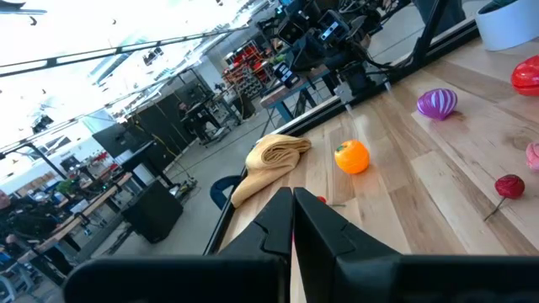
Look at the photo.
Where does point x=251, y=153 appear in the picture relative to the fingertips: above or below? above
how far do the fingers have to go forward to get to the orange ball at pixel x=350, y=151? about 11.9 in
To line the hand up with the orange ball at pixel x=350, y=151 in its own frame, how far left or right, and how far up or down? right 4.4 in / down 3.4 in
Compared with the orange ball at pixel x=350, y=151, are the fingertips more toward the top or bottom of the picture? bottom
